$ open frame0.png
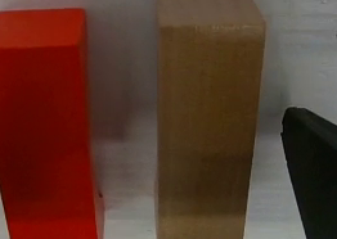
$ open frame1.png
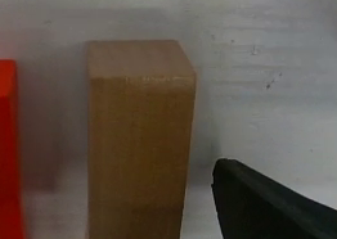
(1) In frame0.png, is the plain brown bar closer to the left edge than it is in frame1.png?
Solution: no
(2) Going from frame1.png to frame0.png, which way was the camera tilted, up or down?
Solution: down
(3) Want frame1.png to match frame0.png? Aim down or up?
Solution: down
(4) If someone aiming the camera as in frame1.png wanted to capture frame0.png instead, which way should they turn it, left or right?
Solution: left
